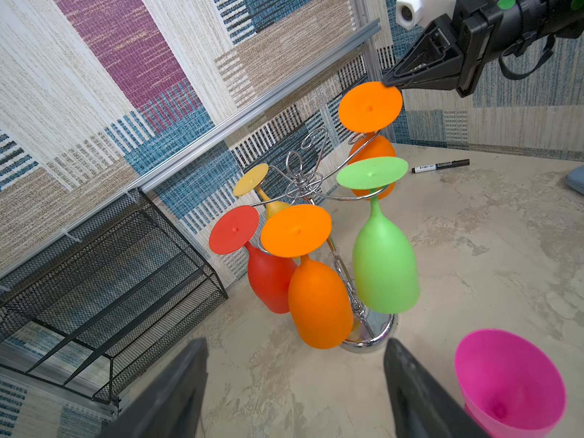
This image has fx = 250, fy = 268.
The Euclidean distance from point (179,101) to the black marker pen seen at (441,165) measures 28.1 inches.
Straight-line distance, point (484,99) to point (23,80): 39.3 inches.
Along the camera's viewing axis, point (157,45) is 19.7 inches out.
